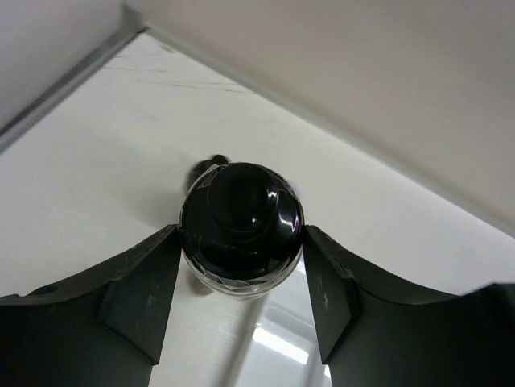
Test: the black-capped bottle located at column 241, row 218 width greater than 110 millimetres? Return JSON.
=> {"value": false}
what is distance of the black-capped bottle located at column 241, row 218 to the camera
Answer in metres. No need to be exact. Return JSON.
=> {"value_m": 0.11}
